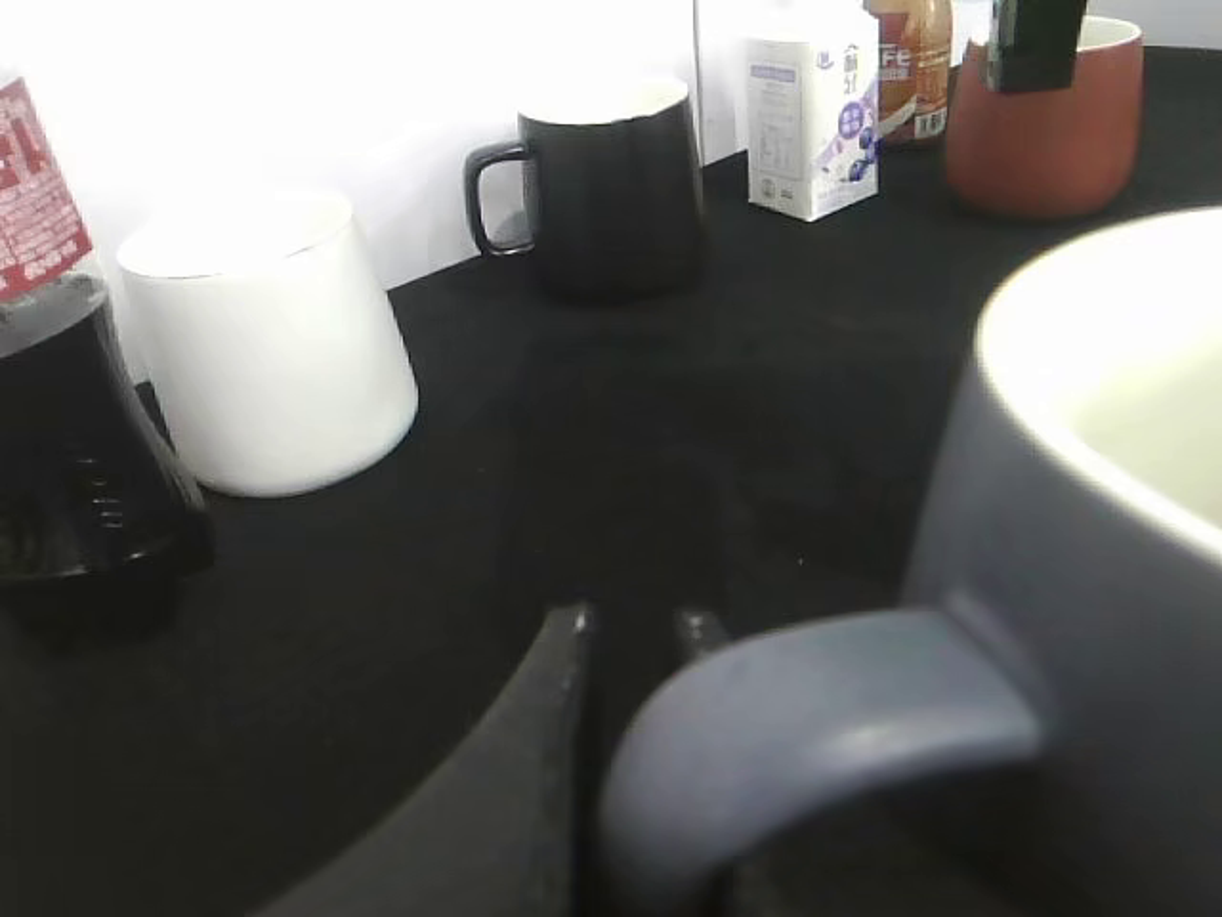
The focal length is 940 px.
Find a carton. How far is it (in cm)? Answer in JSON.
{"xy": [812, 106], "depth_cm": 47.0}
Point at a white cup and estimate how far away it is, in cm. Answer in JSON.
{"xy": [270, 344], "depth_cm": 30.9}
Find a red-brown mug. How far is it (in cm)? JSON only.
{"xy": [1041, 115], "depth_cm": 43.7}
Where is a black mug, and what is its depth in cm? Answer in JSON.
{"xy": [594, 182], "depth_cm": 41.7}
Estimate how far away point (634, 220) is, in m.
0.423
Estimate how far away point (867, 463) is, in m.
0.312
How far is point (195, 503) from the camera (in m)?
0.289
